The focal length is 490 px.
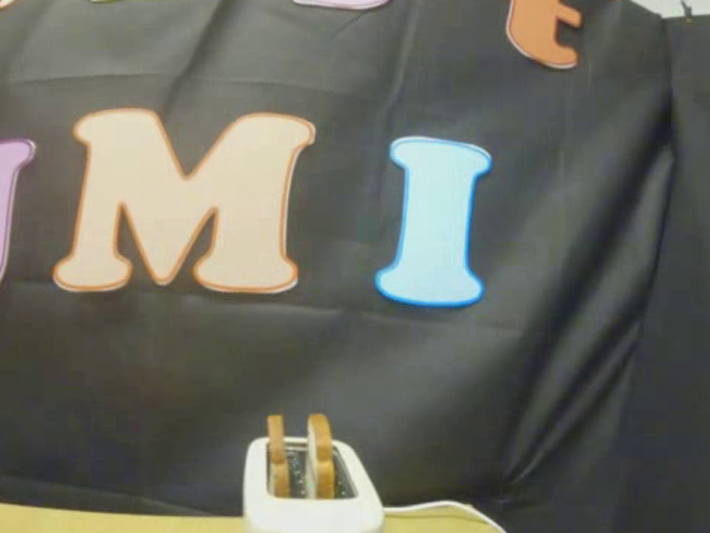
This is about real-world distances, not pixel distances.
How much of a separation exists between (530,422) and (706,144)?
30.71 inches

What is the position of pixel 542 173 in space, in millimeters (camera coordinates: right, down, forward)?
(346, -218, 867)

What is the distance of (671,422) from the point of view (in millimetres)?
719

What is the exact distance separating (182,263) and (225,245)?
0.073 m

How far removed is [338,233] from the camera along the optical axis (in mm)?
781

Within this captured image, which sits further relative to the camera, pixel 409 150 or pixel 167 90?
pixel 409 150

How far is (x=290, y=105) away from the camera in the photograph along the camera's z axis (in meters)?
0.769

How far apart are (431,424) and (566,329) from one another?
0.326 metres

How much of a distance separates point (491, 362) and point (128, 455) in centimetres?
63.9

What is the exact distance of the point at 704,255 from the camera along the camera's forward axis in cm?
76.9

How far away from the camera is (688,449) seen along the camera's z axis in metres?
0.663

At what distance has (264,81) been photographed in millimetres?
754

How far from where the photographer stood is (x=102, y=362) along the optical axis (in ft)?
2.172

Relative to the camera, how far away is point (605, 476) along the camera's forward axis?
77.2 cm

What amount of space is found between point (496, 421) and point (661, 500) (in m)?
0.382

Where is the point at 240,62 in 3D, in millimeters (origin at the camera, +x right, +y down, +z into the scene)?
(-195, -404, 741)

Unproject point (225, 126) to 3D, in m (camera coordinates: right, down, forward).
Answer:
(-0.205, -0.262, 0.730)

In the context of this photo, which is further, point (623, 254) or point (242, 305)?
point (623, 254)

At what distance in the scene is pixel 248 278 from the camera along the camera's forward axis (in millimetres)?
735

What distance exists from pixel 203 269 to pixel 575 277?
0.640 meters
